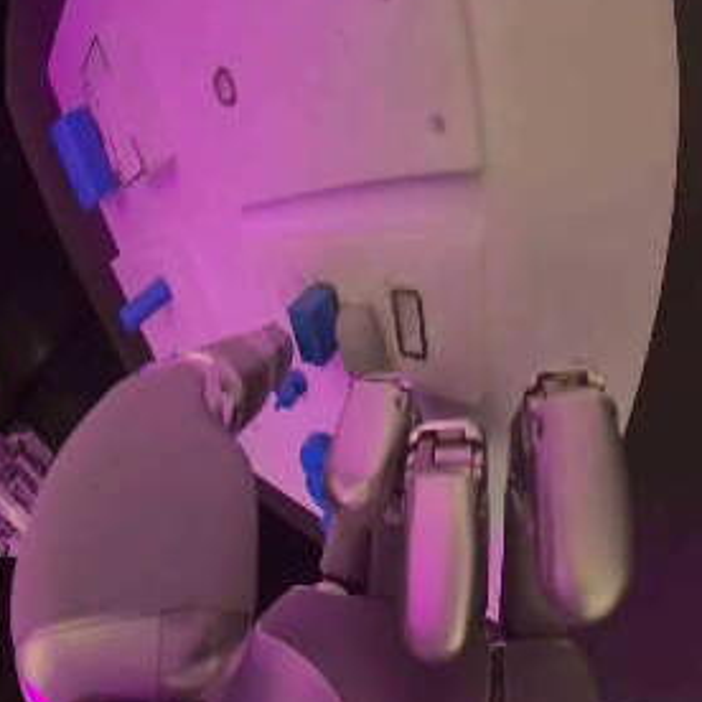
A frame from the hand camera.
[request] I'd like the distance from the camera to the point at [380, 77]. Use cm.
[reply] 8.6 centimetres
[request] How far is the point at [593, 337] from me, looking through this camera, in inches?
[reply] 3.5 inches
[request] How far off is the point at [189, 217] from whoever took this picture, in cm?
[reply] 17.9 centimetres
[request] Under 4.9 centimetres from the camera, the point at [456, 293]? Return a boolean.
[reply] false
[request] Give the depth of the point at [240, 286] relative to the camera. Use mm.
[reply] 179 millimetres
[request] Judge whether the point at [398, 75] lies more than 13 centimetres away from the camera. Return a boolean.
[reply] false
